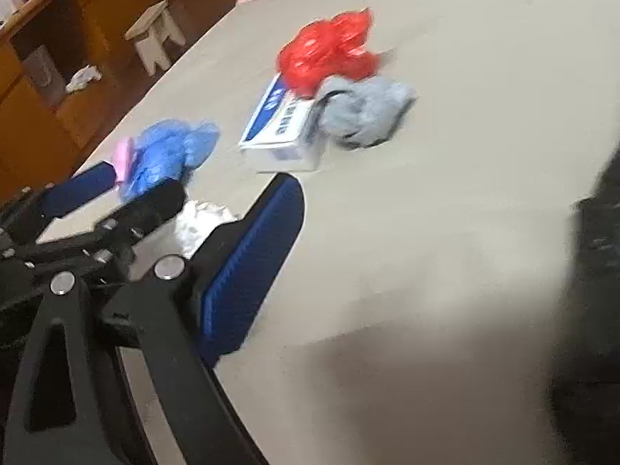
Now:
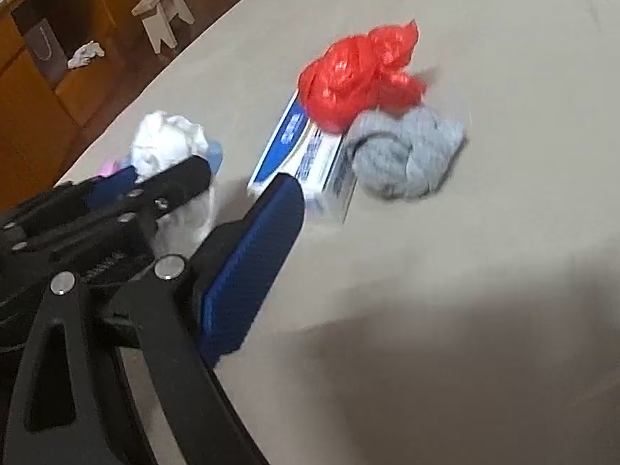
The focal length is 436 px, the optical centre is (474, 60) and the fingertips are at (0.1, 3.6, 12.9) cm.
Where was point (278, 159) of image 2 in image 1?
[263, 122]
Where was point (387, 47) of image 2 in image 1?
[347, 28]
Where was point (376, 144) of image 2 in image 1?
[336, 99]
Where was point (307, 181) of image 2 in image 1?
[285, 135]
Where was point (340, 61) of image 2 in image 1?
[308, 39]
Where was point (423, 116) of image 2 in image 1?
[377, 81]
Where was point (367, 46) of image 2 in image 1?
[331, 28]
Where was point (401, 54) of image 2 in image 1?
[358, 33]
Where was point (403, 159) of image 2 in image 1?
[358, 111]
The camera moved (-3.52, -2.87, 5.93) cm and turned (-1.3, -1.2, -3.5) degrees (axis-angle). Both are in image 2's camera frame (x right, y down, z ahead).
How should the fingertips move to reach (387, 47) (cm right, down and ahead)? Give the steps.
Match in image 1: (347, 28)
Lens distortion: small
Corrected for the turn = (347, 28) rotated by (1.3, 1.2, 3.5) degrees = (359, 11)
Parallax in y = 11 - 47 = -36 px
Pixels from centre = 11 - 60 = -49 px
Depth = (focal length * move down - pixels from centre * move ahead) / parallax = (436 * (-2.87) - (-49) * 5.93) / (-36) = (-1251.32 - (-290.57)) / (-36) = -960.75 / (-36) = 26.7 cm
Right of the camera = (x - centre x) * depth / focal length = (387 - 474) * 26.7 / 436 = -5.3 cm
Down from the camera = (y - centre y) * depth / focal length = (47 - 60) * 26.7 / 436 = -0.8 cm
From the fingertips = (right, down, depth) - fingertips = (-5.3, -0.8, 26.7) - (0.1, 3.6, 12.9) = (-5.4, -4.4, 13.8) cm
If I closed now, would that point be between the fingertips? no
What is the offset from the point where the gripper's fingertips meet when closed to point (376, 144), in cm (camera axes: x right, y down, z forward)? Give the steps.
Match in image 1: (336, 99)
Lens distortion: small
Corrected for the turn = (336, 99) rotated by (1.3, 1.2, 3.5) degrees = (344, 81)
Parallax in y = 81 - 144 = -63 px
Pixels from centre = 81 - 60 = 21 px
Depth = (focal length * move down - pixels from centre * move ahead) / parallax = (436 * (-2.87) - 21 * 5.93) / (-63) = (-1251.32 - 124.53) / (-63) = -1375.85 / (-63) = 21.8 cm
Right of the camera: about -5.1 cm
Down from the camera: about 4.3 cm
From the fingertips = (right, down, depth) - fingertips = (-5.1, 4.3, 21.8) - (0.1, 3.6, 12.9) = (-5.2, 0.7, 8.9) cm
If I closed now, would that point be between the fingertips? no
